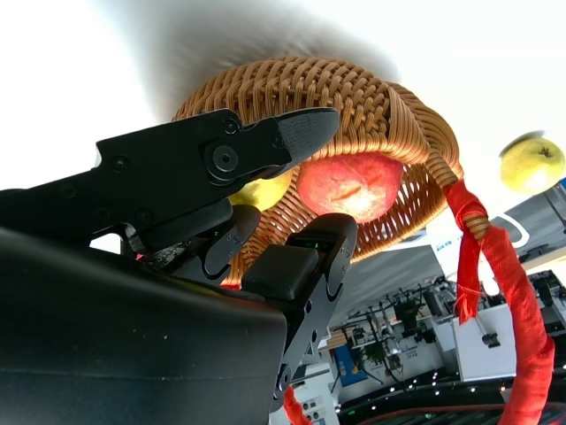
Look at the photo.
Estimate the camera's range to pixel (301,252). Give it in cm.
About 11.9 centimetres
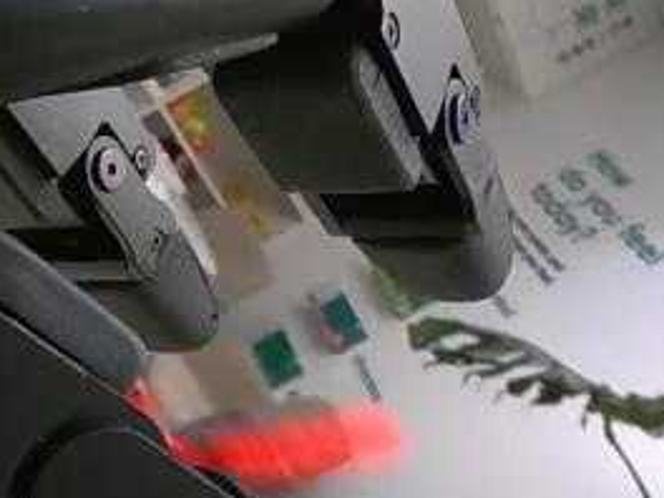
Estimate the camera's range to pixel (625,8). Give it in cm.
About 412.9 centimetres
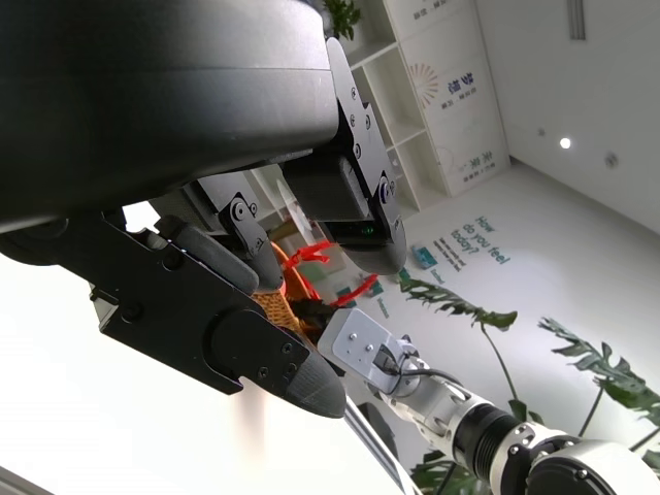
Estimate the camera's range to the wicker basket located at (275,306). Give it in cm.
About 52.4 centimetres
